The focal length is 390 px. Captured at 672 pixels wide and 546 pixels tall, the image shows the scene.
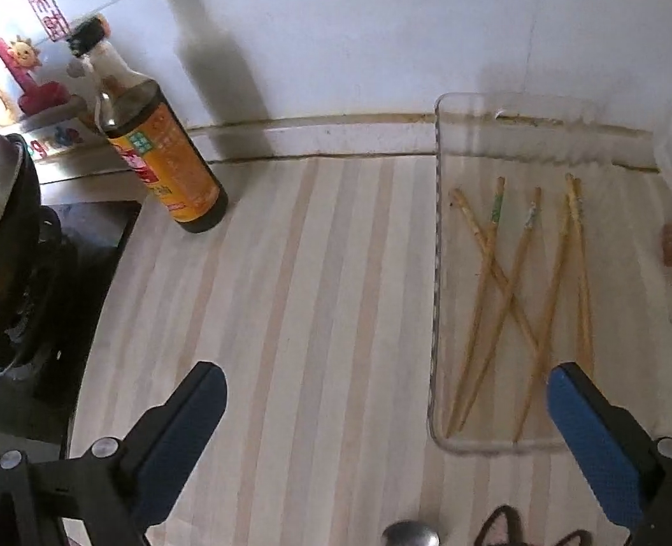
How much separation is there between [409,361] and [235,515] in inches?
7.41

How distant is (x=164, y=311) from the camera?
35.5cm

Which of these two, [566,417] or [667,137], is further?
[667,137]

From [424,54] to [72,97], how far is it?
41.6cm

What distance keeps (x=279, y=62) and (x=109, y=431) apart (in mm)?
379

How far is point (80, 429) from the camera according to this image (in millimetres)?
319

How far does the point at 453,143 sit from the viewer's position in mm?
347

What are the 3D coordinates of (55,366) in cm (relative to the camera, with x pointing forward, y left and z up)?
(35.5, 32.4, -10.9)

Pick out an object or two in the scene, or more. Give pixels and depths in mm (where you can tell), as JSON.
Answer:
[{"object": "clear plastic tray", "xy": [444, 265]}, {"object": "soy sauce bottle", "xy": [159, 157], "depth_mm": 292}]

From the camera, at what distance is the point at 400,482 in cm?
24.9

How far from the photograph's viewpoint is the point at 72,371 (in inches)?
13.68

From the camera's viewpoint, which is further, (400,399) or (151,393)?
(151,393)

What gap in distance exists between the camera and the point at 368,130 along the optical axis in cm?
35.6

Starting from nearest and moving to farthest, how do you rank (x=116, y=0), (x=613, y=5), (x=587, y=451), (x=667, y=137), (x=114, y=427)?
(x=587, y=451) < (x=613, y=5) < (x=667, y=137) < (x=116, y=0) < (x=114, y=427)

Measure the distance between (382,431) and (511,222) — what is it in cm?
20.5

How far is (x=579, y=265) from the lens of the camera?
0.928 ft

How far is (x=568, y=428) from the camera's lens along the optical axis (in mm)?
82

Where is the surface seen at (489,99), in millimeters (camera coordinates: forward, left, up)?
(306, -135, 155)
